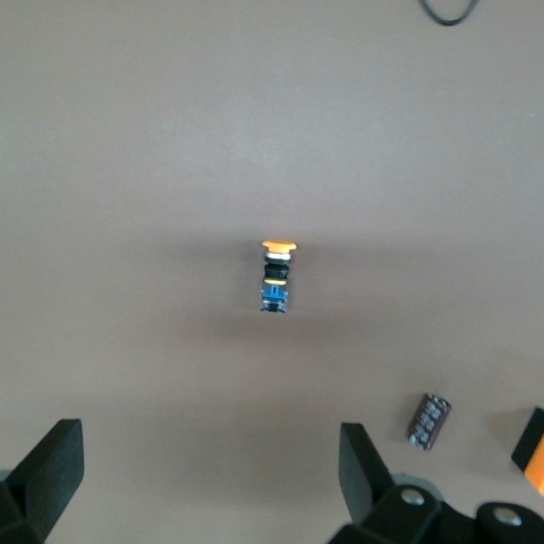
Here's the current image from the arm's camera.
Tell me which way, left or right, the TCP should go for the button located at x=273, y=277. right
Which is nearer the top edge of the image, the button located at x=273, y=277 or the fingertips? the button located at x=273, y=277
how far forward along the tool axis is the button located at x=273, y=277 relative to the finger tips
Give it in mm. 334 mm
